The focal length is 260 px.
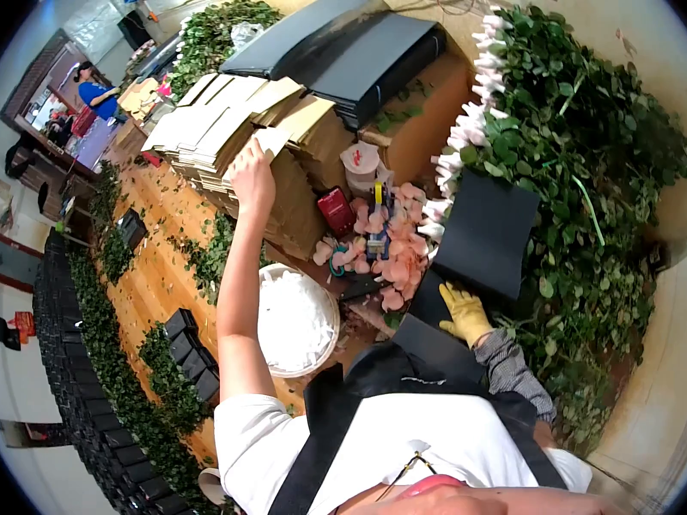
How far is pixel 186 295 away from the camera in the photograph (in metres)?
1.907

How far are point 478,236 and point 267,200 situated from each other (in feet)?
1.509

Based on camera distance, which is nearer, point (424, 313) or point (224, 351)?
point (224, 351)

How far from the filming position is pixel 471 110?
22.81 inches

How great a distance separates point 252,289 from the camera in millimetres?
429

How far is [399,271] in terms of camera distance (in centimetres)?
70.2

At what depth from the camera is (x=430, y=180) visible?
2.610 ft

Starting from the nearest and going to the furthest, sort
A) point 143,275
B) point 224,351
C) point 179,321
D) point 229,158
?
point 224,351 → point 229,158 → point 179,321 → point 143,275

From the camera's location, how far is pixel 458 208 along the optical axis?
1.884 ft

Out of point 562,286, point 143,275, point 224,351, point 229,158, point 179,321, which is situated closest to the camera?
point 224,351

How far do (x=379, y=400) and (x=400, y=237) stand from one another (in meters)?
0.530

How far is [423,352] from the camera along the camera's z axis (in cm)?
50.1

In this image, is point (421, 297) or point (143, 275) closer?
point (421, 297)

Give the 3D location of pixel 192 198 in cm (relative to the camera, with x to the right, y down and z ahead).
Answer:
(-142.9, -55.1, 215.9)

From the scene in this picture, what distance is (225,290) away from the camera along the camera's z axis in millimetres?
412

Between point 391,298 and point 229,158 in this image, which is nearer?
point 229,158

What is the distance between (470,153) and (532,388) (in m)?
0.544

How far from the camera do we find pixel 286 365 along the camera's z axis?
3.927 ft

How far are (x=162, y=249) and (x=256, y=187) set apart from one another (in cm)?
229.8

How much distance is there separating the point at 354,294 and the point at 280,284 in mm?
699

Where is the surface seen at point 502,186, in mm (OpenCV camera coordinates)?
(388, -174, 543)

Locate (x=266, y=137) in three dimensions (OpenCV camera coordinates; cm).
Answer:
(-16.5, -25.3, 50.2)

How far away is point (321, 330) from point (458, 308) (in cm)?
78.6
